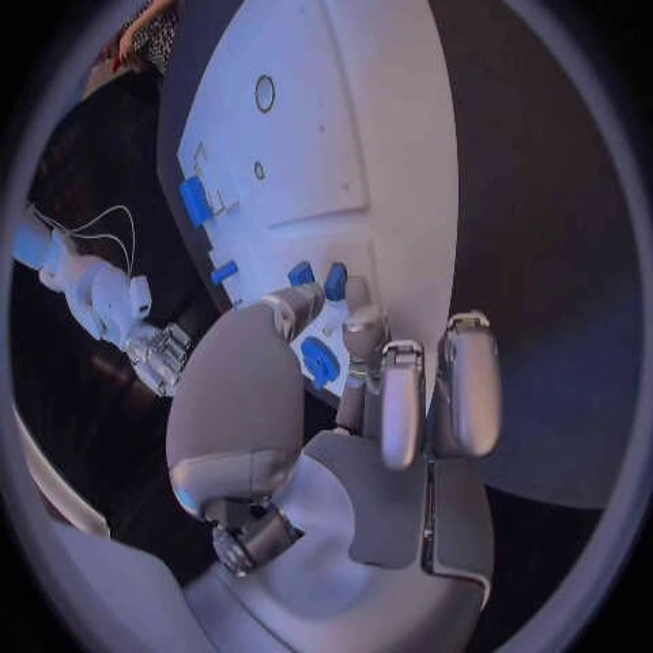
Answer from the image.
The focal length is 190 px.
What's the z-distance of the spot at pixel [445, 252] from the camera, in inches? 3.7 inches
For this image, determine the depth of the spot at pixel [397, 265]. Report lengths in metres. 0.116 metres
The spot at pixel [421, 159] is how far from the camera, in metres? 0.075 metres
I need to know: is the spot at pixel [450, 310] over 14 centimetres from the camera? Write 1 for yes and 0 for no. 0
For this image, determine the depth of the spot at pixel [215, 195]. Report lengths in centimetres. 16.8 centimetres
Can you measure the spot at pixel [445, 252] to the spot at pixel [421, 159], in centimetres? 4.5 centimetres
